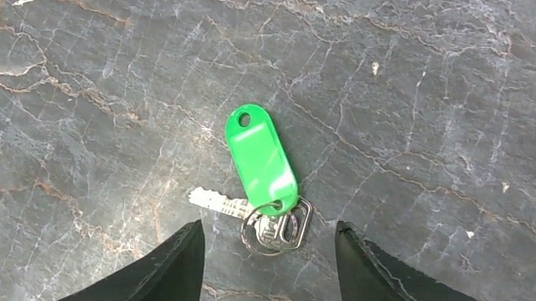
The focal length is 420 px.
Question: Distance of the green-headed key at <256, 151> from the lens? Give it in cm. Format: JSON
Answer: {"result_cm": 17.4}

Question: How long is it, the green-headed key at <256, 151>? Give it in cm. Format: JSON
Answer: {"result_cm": 4.8}

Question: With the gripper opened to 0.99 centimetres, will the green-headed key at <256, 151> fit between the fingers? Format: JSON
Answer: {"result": false}

